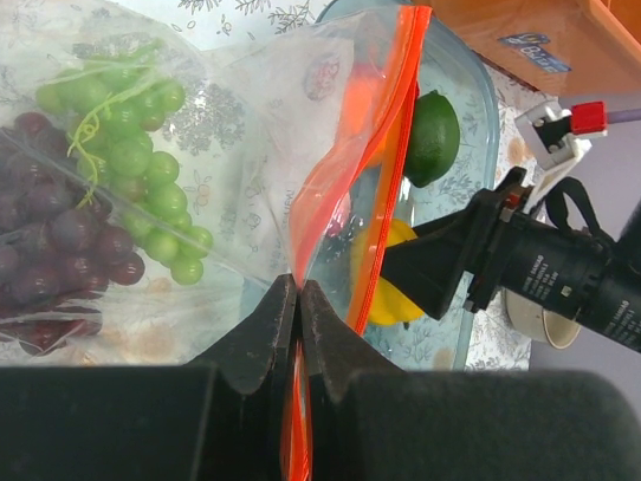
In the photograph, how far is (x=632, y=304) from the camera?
29.0 centimetres

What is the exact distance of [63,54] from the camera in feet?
0.91

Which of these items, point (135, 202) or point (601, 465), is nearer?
point (601, 465)

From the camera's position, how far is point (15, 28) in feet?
0.85

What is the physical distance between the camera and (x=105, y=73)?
0.911ft

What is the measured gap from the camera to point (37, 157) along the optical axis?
22.1cm

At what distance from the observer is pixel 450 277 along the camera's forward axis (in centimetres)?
33.6

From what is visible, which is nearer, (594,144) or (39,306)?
(39,306)

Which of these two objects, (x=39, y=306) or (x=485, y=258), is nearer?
(x=39, y=306)

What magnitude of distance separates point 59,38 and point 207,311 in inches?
8.28

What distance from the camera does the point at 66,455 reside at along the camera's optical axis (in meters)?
0.03

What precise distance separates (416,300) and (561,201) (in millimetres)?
122

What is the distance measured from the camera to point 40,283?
21.0 centimetres

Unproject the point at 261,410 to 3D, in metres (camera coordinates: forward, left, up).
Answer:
(0.043, 0.005, -0.016)

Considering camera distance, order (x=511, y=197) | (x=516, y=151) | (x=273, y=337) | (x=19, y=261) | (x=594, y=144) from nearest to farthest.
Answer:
1. (x=273, y=337)
2. (x=19, y=261)
3. (x=511, y=197)
4. (x=516, y=151)
5. (x=594, y=144)

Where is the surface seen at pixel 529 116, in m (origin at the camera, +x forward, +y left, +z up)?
(0.307, -0.137, 0.081)

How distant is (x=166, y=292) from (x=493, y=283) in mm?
231

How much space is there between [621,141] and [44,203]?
756mm

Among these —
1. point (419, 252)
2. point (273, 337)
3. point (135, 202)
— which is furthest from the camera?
point (419, 252)

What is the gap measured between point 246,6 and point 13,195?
0.23 m

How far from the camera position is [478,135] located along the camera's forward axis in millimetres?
509

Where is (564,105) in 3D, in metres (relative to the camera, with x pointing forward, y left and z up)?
(0.729, -0.381, 0.210)

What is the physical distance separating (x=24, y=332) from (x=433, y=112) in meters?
0.36
